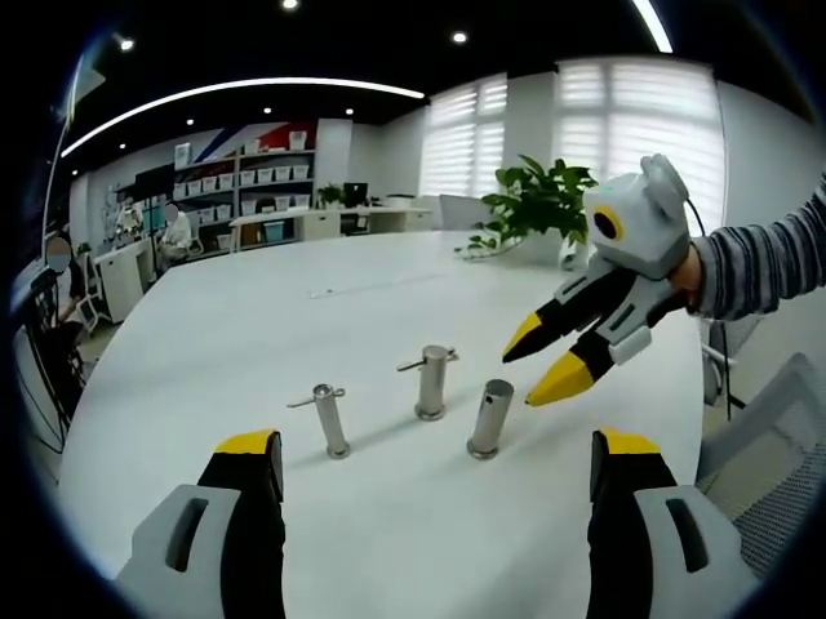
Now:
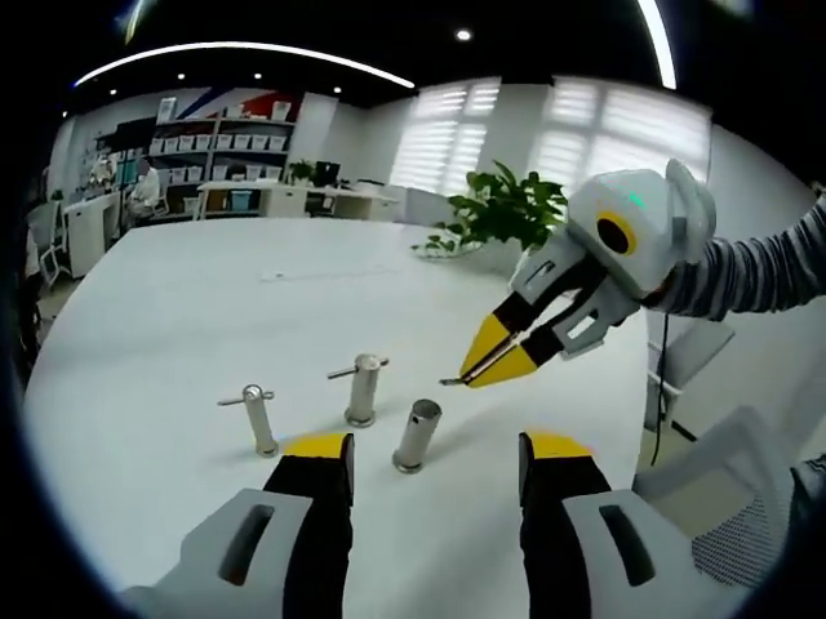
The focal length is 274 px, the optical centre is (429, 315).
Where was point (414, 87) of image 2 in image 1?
[424, 96]
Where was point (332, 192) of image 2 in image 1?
[364, 211]
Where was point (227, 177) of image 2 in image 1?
[257, 210]
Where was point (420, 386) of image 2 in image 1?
[487, 373]
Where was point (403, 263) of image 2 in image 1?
[448, 266]
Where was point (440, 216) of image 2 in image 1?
[477, 216]
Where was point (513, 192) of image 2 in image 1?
[543, 183]
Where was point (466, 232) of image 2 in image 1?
[505, 229]
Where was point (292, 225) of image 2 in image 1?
[331, 245]
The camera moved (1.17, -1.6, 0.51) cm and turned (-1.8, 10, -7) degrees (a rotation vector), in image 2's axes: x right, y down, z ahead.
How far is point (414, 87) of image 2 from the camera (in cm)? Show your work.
In image 1: (424, 96)
Lens distortion: too large to triangulate
Depth by eye: about 328.6 cm
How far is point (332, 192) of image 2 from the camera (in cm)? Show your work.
In image 1: (364, 211)
Lens distortion: too large to triangulate
Depth by eye: about 285.8 cm
